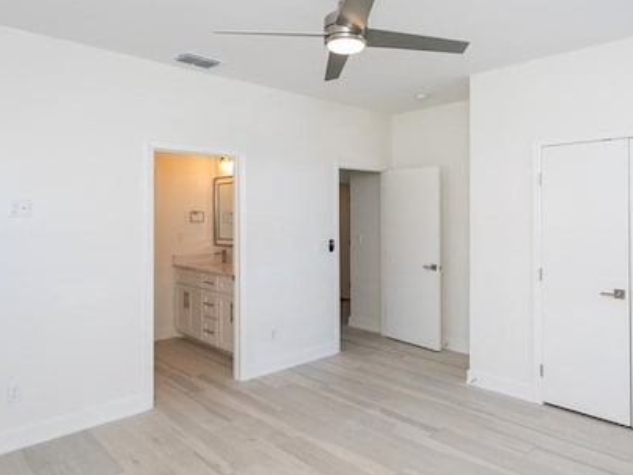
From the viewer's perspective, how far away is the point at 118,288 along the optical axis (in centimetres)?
361

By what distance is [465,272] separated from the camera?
16.4ft

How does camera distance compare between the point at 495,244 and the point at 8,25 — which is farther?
the point at 495,244

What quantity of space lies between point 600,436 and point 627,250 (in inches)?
49.7

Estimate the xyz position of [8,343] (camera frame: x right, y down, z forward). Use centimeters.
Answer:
(-194, 67, 316)

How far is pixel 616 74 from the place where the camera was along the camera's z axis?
3.13m

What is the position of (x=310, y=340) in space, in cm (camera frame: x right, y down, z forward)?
(-5, 105, 489)

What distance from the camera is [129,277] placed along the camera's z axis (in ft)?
12.0

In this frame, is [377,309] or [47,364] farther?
[377,309]

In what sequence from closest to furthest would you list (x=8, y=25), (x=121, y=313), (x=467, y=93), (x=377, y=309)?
1. (x=8, y=25)
2. (x=121, y=313)
3. (x=467, y=93)
4. (x=377, y=309)

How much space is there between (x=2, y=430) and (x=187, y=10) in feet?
9.30

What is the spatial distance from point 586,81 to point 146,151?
10.9 feet

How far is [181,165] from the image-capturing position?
5.94 metres

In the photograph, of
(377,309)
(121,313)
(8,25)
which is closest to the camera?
(8,25)

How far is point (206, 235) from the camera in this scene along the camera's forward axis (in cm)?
621

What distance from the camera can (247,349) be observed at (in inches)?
173

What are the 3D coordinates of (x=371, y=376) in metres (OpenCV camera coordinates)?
(0.52, 1.27, 4.37)

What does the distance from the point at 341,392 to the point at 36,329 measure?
7.51 feet

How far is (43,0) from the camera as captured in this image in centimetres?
271

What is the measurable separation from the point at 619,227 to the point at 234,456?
298 centimetres

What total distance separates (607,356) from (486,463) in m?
1.24

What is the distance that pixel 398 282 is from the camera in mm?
5450
